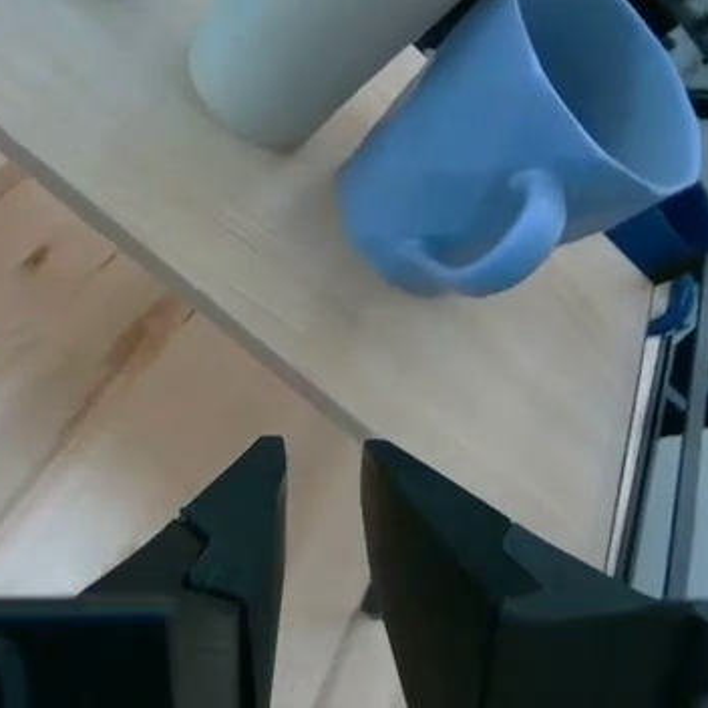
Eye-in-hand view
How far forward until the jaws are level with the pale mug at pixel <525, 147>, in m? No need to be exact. Approx. 0.10 m
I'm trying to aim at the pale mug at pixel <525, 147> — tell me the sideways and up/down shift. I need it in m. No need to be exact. 0.06 m to the right; 0.05 m up
